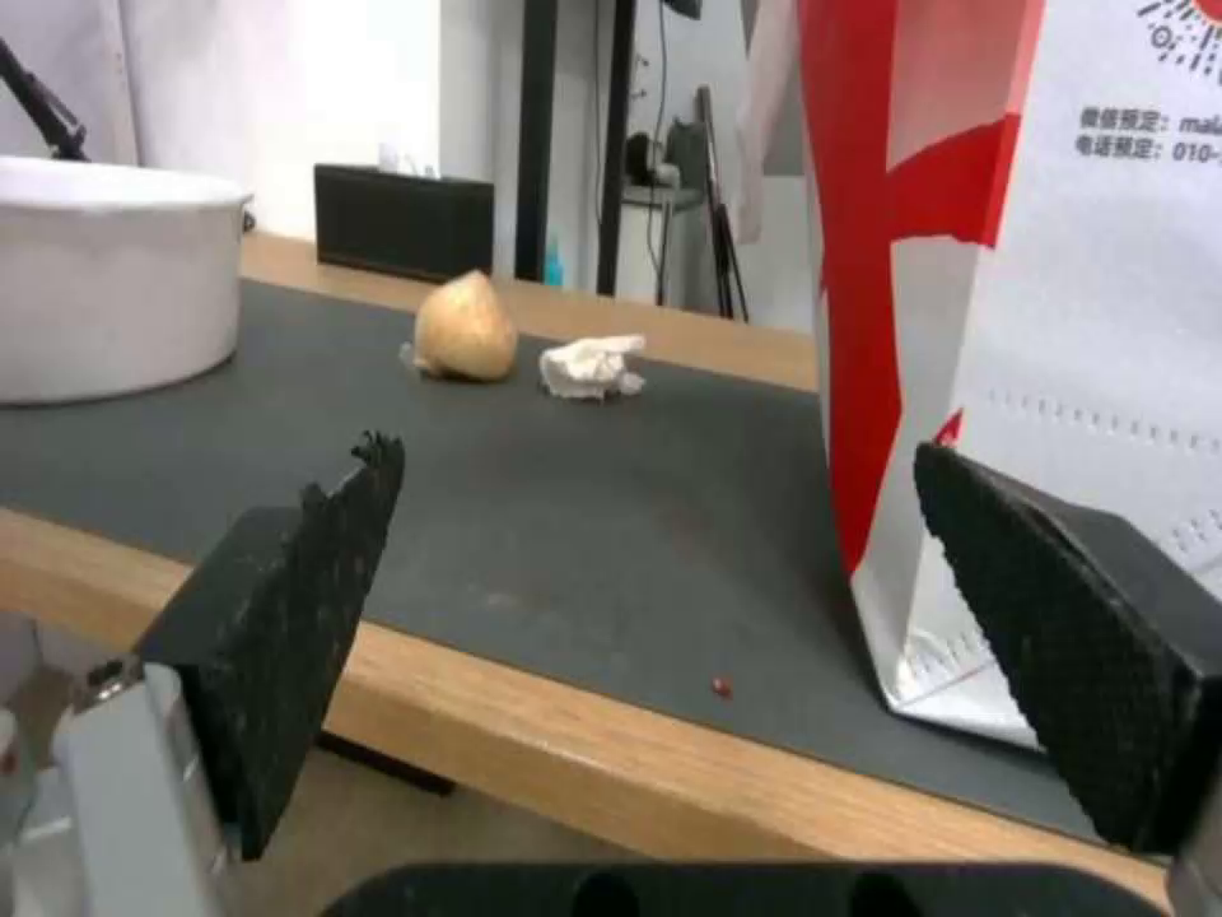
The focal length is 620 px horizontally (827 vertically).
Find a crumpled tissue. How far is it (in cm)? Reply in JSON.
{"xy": [589, 363], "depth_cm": 47.6}
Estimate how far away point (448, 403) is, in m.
0.449
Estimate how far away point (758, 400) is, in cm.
53.1
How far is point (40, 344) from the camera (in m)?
0.356
